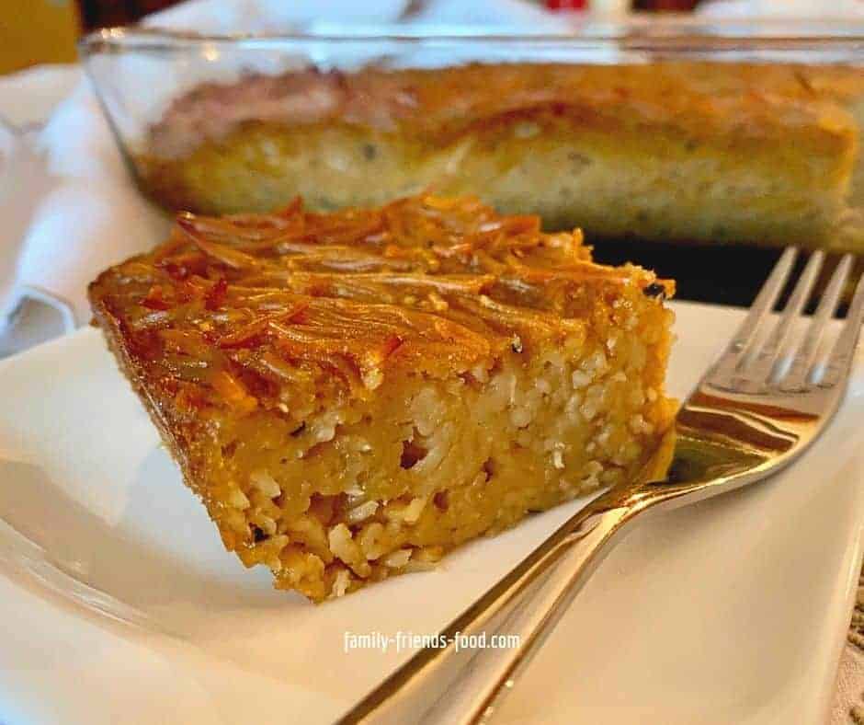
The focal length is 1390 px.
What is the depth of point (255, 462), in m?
0.198
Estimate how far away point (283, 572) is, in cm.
20.2
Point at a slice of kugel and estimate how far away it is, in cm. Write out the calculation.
Position in the image: (384, 375)
Edges: (127, 375), (660, 380)
Size in the image = sqrt((660 - 127)^2 + (380 - 375)^2) = 533 px
True size ≈ 8.2 cm
Distance = focal length * true size / size in the image = 1390 * 8.2 / 533 = 21.4 cm
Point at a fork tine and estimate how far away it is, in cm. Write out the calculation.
Position in the image: (754, 318)
Edges: (715, 383), (796, 248)
Size in the image = sqrt((796 - 715)^2 + (383 - 248)^2) = 157 px
True size ≈ 2.8 cm
Distance = focal length * true size / size in the image = 1390 * 2.8 / 157 = 24.8 cm
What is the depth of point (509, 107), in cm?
31.3
